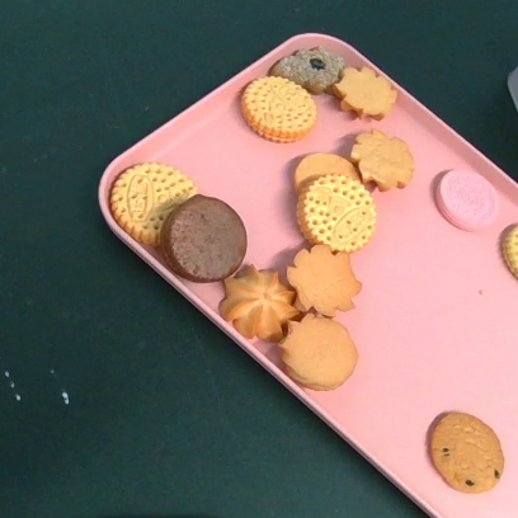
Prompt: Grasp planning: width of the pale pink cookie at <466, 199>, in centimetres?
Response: roughly 4.2 centimetres

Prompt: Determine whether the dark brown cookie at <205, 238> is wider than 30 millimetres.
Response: Yep

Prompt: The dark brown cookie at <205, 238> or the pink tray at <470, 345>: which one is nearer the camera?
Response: The dark brown cookie is nearer the lens.

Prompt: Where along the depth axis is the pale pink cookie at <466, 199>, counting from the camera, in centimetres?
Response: Roughly 36.1 centimetres from the viewpoint.

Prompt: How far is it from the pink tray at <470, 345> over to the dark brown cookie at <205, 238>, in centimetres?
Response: Somewhere around 16.6 centimetres.

